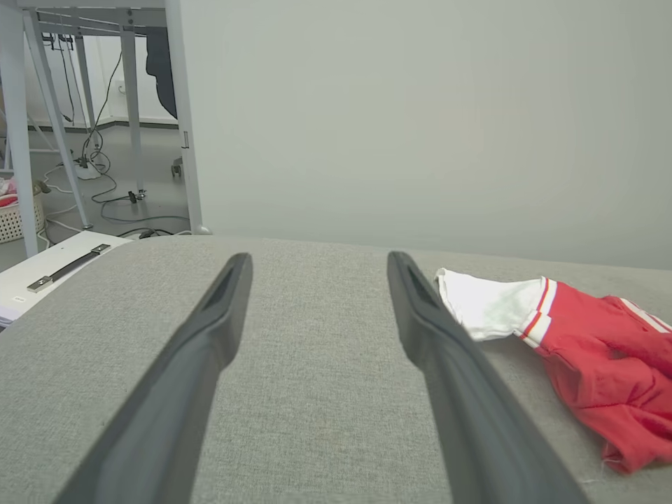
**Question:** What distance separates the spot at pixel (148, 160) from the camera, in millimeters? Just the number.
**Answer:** 1993

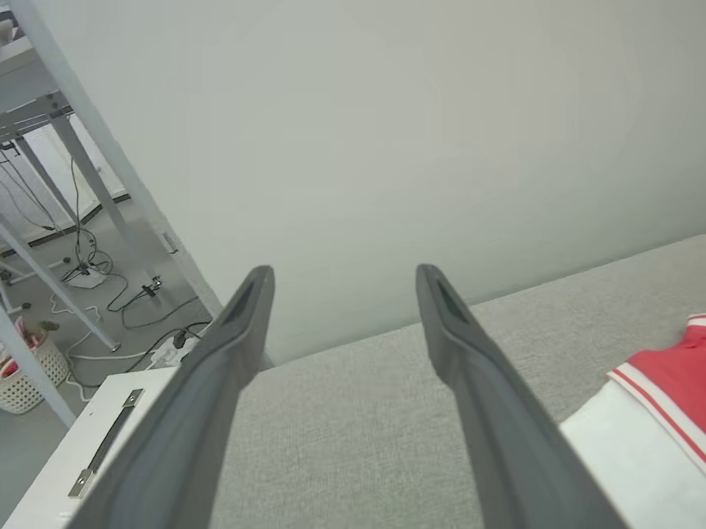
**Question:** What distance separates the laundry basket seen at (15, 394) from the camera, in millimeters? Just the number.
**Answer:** 938

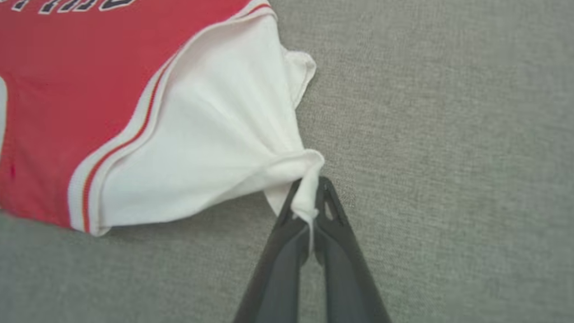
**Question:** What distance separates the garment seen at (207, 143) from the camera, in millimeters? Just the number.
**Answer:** 137

